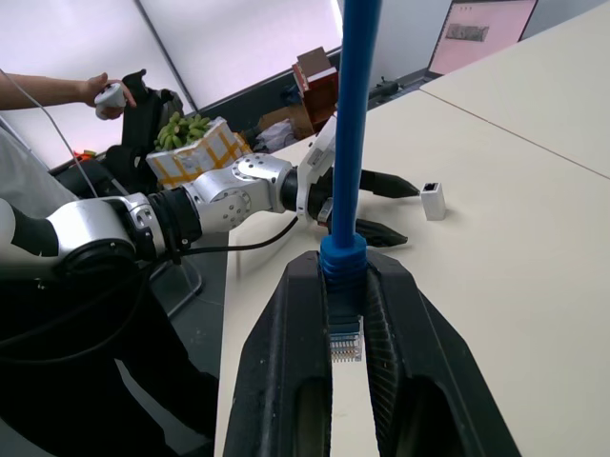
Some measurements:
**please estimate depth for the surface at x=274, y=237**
Roughly 452 millimetres from the viewpoint.

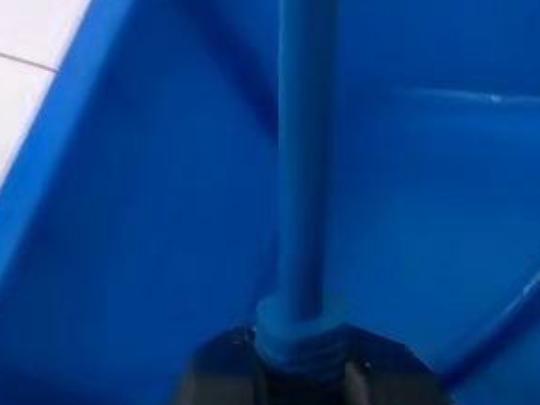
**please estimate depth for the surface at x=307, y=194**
Roughly 77 millimetres from the viewpoint.

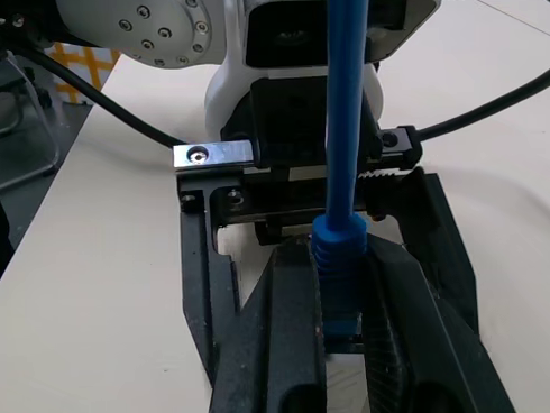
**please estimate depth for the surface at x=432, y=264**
Roughly 125 millimetres from the viewpoint.

